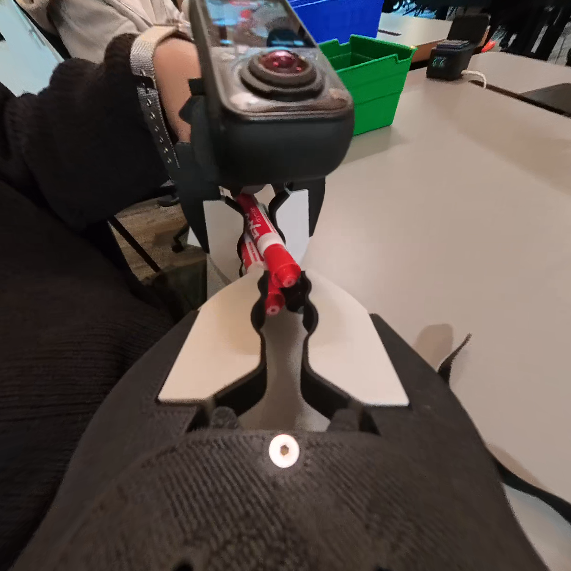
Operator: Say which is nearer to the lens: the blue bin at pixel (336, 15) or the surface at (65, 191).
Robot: The surface at (65, 191).
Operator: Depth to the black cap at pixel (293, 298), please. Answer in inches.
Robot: 5.7 inches.
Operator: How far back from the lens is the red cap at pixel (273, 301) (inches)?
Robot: 5.5 inches.
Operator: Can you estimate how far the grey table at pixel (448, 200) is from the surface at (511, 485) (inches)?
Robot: 11.2 inches.
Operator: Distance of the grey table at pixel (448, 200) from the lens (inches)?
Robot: 11.9 inches.
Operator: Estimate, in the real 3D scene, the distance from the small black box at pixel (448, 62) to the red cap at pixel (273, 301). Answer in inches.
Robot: 28.2 inches.
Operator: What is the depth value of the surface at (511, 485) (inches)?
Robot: 5.5 inches.
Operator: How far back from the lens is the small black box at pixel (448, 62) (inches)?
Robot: 20.4 inches.
